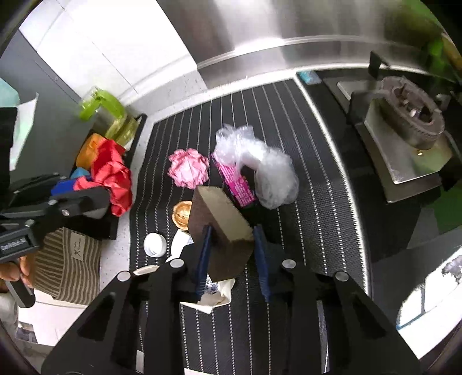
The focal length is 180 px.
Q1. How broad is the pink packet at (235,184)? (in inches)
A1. Around 0.7 in across.

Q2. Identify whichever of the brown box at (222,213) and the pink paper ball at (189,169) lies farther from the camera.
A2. It's the pink paper ball.

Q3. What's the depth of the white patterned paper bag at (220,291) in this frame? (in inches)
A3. 5.6 in, roughly.

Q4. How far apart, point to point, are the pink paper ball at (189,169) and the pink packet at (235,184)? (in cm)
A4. That's roughly 6.1 cm.

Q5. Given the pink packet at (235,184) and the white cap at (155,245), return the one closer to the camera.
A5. The pink packet is closer.

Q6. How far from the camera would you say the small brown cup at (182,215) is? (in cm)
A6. 20.3 cm or so.

